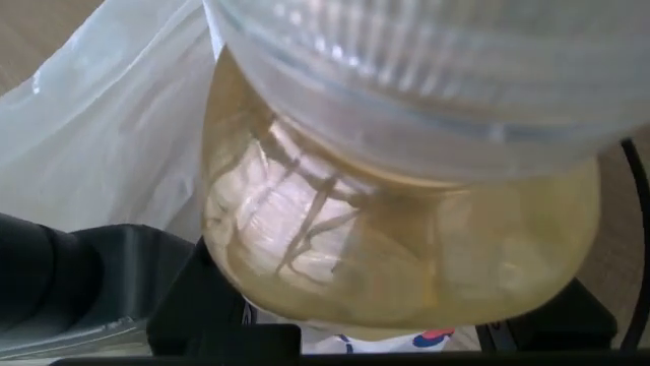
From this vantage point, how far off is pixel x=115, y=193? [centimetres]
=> 20.8 centimetres
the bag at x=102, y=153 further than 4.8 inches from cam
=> yes
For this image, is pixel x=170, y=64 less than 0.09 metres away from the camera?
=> no
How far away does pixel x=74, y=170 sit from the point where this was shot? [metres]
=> 0.192 metres
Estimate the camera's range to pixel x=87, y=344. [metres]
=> 0.098 metres
